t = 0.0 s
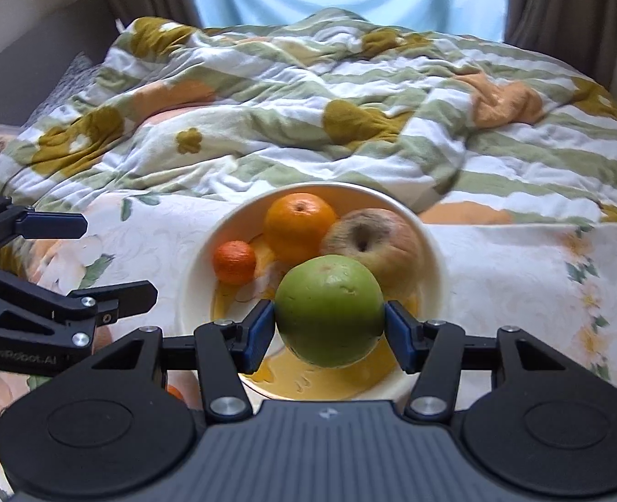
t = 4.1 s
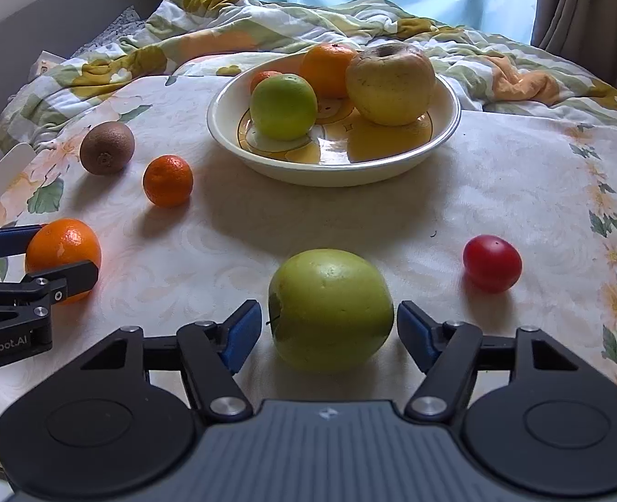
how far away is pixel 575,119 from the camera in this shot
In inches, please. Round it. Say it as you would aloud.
Twenty-two inches

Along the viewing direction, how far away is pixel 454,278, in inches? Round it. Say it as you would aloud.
Seven inches

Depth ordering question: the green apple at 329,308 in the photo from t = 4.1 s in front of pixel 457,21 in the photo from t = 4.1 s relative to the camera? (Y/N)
Y

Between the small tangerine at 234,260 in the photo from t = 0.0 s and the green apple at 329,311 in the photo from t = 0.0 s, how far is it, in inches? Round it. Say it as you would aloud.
Six inches

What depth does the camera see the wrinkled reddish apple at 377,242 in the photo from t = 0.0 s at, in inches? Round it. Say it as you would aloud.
Eight inches

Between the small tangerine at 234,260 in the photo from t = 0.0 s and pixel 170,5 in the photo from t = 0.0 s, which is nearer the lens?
The small tangerine at 234,260 in the photo from t = 0.0 s

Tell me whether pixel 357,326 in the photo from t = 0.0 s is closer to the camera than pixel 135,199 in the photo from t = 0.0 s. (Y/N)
Y

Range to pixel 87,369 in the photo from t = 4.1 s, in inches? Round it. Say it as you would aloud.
Three inches

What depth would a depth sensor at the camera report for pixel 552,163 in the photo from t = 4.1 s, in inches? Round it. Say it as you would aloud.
Nine inches

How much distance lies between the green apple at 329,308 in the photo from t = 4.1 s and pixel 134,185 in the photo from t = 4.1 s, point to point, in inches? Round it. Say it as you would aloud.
Nine inches

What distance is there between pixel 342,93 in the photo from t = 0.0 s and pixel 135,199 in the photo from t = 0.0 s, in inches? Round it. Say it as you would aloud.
Twenty-two inches

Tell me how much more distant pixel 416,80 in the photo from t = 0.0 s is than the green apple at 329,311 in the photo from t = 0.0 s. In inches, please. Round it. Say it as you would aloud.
Twenty-four inches

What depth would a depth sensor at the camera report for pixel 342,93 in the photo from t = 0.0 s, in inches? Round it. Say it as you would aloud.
Twenty-nine inches

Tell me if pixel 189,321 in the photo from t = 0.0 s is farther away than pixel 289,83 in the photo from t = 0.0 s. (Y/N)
N

